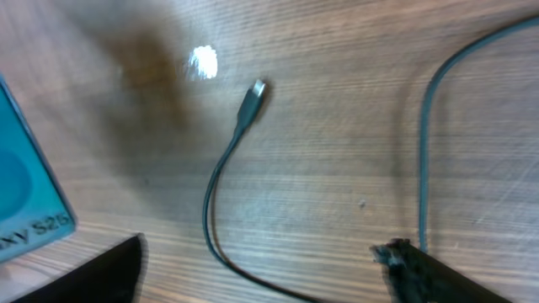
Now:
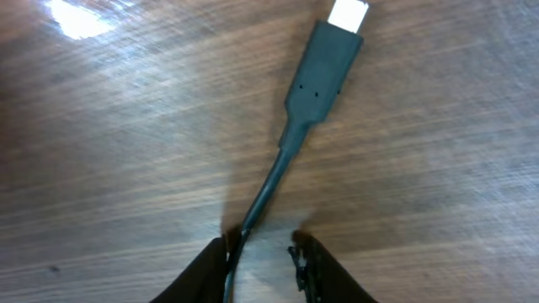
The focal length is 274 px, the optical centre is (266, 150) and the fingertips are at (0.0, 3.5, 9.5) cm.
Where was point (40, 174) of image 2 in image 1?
[151, 132]
